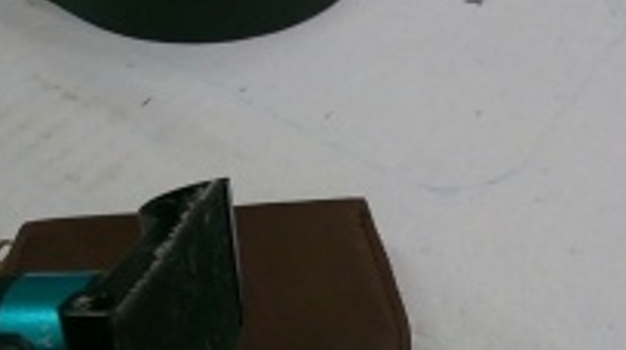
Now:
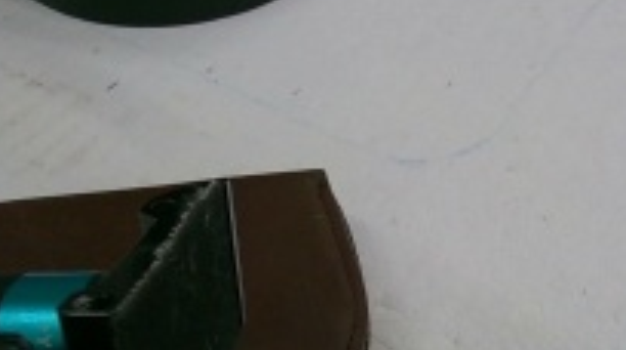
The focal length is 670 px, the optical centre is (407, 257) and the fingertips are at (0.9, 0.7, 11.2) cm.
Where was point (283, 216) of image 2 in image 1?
[326, 245]
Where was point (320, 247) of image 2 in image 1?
[363, 277]
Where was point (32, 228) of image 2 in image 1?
[79, 247]
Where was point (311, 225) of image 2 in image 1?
[353, 255]
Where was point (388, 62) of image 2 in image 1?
[418, 89]
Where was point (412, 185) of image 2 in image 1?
[443, 214]
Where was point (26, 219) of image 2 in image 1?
[73, 237]
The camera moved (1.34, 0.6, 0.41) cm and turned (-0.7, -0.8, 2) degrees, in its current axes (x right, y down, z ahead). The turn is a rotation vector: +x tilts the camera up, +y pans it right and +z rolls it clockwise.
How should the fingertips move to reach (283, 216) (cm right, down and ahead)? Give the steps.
Same point in image 1: (326, 245)
Lens distortion: small
With the camera's turn undone = (326, 245) rotated by (0.7, 0.8, -2) degrees = (335, 240)
Parallax in x = 335 - 283 = 52 px
Pixels from centre = 335 - 407 = -72 px
Depth = (focal length * move right - pixels from centre * move ahead) / parallax = (670 * 1.34 - (-72) * 0.41) / 52 = (897.8 - (-29.52)) / 52 = 927.32 / 52 = 17.8 cm
Right of the camera = (x - centre x) * depth / focal length = (283 - 407) * 17.8 / 670 = -3.3 cm
Down from the camera = (y - centre y) * depth / focal length = (216 - 257) * 17.8 / 670 = -1.1 cm
From the fingertips = (right, down, depth) - fingertips = (-3.3, -1.1, 17.8) - (0.9, 0.7, 11.2) = (-4.2, -1.8, 6.6) cm
Between the fingers? no
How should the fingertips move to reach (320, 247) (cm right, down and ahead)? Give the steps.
Same point in image 1: (363, 277)
Lens distortion: small
With the camera's turn undone = (363, 277) rotated by (0.7, 0.8, -2) degrees = (373, 270)
Parallax in x = 373 - 320 = 53 px
Pixels from centre = 373 - 407 = -34 px
Depth = (focal length * move right - pixels from centre * move ahead) / parallax = (670 * 1.34 - (-34) * 0.41) / 53 = (897.8 - (-13.94)) / 53 = 911.74 / 53 = 17.2 cm
Right of the camera = (x - centre x) * depth / focal length = (320 - 407) * 17.2 / 670 = -2.2 cm
Down from the camera = (y - centre y) * depth / focal length = (247 - 257) * 17.2 / 670 = -0.3 cm
From the fingertips = (right, down, depth) - fingertips = (-2.2, -0.3, 17.2) - (0.9, 0.7, 11.2) = (-3.1, -1.0, 6.0) cm
Between the fingers? no
